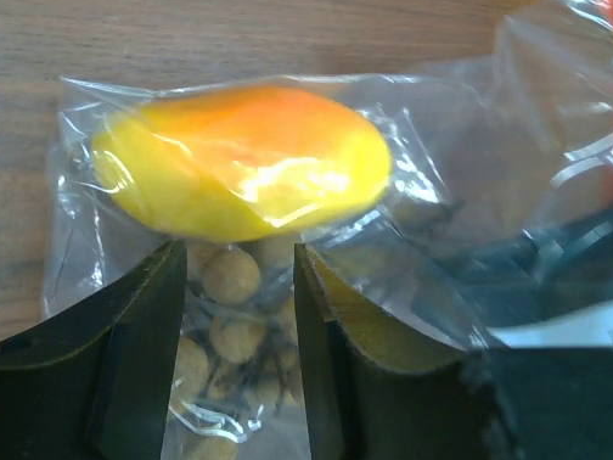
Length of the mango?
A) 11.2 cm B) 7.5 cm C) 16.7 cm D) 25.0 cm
A
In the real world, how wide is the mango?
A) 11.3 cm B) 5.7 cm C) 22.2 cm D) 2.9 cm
B
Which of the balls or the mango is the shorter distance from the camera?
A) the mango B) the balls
A
